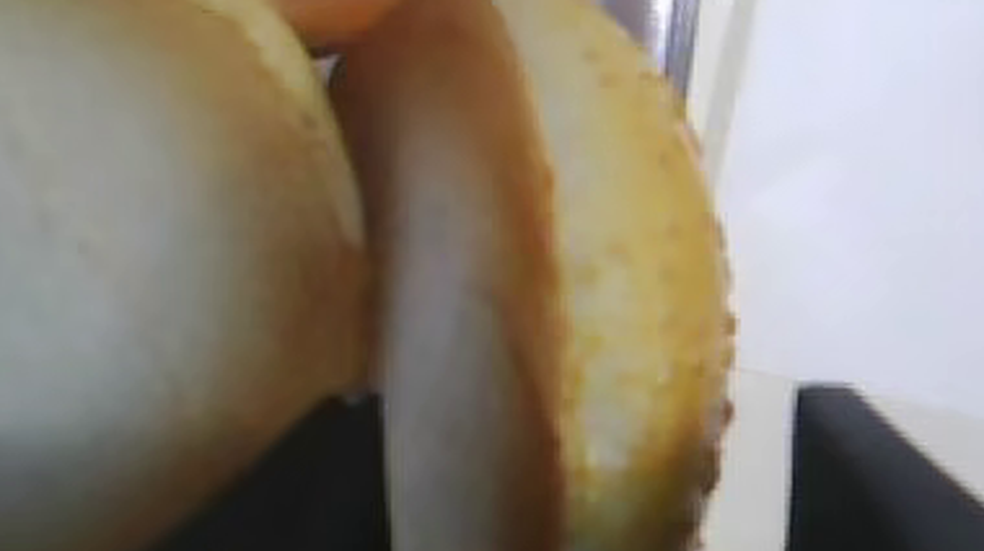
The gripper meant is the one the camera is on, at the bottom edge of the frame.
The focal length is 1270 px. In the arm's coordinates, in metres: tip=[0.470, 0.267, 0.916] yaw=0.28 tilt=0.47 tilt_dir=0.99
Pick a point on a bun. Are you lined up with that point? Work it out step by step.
Bun: at (542, 231)
Spot straight below the gripper: (588, 528)
Error right in the picture ≈ -0.007 m
Error up in the picture ≈ 0.029 m
Picture right, in the arm's axes = (cos(yaw), sin(yaw)) = (cos(0.28), sin(0.28)) = (0.961, 0.276)
Picture up, in the arm's axes = (-sin(yaw), cos(yaw)) = (-0.276, 0.961)
Move = error right · picture right + error up · picture up = -0.007 · (0.961, 0.276) + 0.029 · (-0.276, 0.961) = (-0.015, 0.026) m
Goal = tip + move = (0.470, 0.267) + (-0.015, 0.026) = (0.455, 0.293) m
Distance to move = √((-0.015)² + 0.026²) = 0.030 m
Lined up (within 0.02 m)? 0.030 ≥ 0.02, so no
